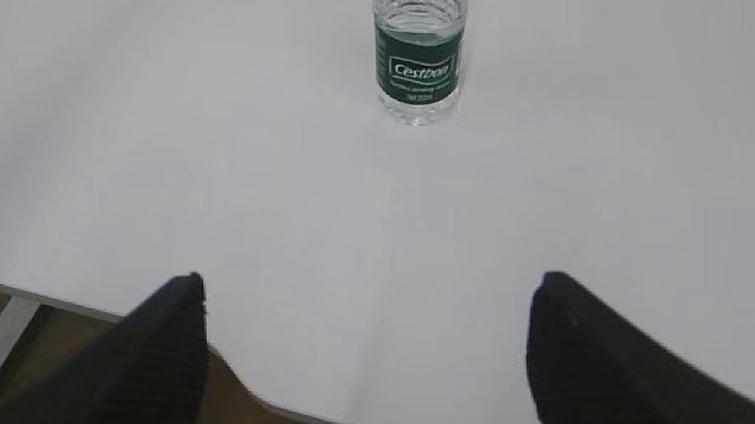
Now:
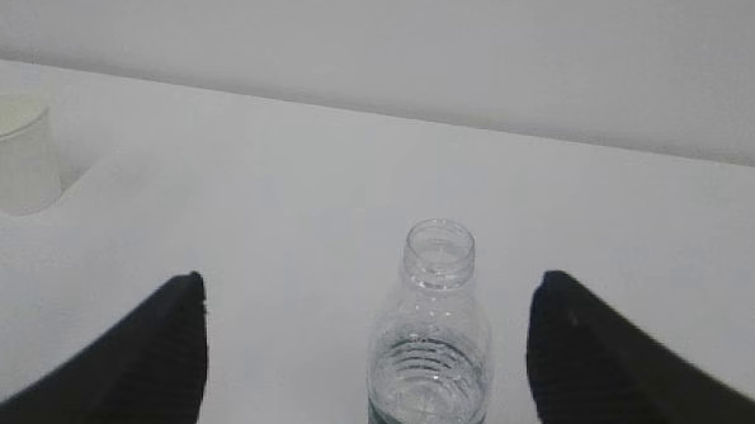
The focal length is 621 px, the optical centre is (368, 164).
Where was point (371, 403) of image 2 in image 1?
[376, 25]
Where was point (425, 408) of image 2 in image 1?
[417, 14]
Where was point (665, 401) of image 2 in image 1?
on the gripper
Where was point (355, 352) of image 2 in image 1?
[365, 30]
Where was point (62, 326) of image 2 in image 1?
[124, 23]
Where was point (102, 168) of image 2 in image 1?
out of view
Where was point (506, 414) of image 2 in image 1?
[486, 63]
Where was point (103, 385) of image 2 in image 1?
on the gripper
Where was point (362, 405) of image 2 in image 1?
[372, 63]
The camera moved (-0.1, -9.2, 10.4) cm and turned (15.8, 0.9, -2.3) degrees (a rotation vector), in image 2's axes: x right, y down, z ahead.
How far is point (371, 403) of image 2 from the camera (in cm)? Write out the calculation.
Same point in image 1: (376, 25)
Lens distortion: small
Corrected for the turn = (376, 25) rotated by (-15.8, -0.9, 2.3) degrees = (368, 199)
Shift in y = 199 - 403 = -204 px
Pixels from centre = 199 - 164 = 35 px
Depth = (focal length × move down - pixels from centre × move ahead) / shift = (621 × (-9.2) - 35 × 10.4) / (-204) = (-5713.2 - 364) / (-204) = -6077.2 / (-204) = 29.8 cm
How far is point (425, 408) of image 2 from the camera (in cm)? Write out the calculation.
Same point in image 1: (417, 14)
Lens distortion: small
Corrected for the turn = (417, 14) rotated by (-15.8, -0.9, 2.3) degrees = (408, 190)
Shift in y = 190 - 408 = -218 px
Pixels from centre = 190 - 164 = 26 px
Depth = (focal length × move down - pixels from centre × move ahead) / shift = (621 × (-9.2) - 26 × 10.4) / (-218) = (-5713.2 - 270.4) / (-218) = -5983.6 / (-218) = 27.4 cm
